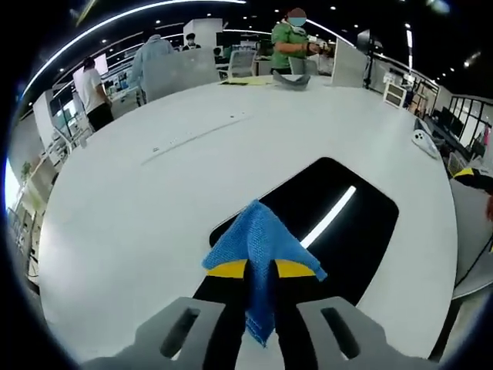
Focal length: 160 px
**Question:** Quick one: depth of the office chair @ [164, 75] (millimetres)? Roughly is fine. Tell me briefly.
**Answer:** Approximately 657 mm.

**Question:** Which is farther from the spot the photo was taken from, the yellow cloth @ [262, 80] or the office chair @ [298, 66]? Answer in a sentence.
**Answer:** It would be the office chair.

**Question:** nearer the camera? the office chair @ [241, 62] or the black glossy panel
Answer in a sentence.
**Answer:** Pretty sure it's the black glossy panel.

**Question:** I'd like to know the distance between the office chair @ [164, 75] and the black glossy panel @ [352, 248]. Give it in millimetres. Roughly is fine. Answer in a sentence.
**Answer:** I'd say 1079 mm.

